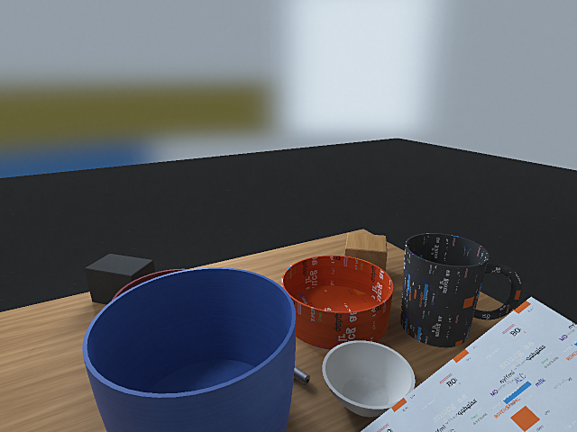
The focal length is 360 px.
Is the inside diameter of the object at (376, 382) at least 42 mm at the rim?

yes

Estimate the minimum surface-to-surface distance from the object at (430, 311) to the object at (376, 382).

67 mm

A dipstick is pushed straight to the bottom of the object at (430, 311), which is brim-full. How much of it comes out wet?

101 mm

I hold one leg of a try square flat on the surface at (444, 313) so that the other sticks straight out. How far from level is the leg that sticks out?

3°

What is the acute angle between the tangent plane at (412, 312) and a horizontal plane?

87°

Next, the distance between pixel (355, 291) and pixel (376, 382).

166 mm

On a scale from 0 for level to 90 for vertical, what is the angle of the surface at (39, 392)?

0°

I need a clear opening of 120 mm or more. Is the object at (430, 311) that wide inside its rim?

no

